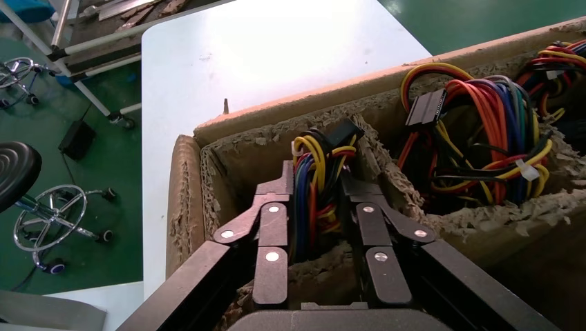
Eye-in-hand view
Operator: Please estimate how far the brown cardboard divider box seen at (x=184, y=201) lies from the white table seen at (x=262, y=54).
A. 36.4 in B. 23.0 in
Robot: B. 23.0 in
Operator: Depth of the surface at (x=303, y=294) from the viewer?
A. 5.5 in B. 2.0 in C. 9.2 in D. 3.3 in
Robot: A. 5.5 in
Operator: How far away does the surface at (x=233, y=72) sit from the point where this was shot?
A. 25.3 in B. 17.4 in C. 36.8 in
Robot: A. 25.3 in
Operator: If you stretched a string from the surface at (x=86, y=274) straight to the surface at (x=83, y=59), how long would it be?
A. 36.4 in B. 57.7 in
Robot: A. 36.4 in
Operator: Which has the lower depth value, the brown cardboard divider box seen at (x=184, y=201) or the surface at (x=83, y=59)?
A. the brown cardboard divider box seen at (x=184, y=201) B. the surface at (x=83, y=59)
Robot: A. the brown cardboard divider box seen at (x=184, y=201)
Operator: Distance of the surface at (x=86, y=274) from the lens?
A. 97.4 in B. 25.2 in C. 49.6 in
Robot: C. 49.6 in
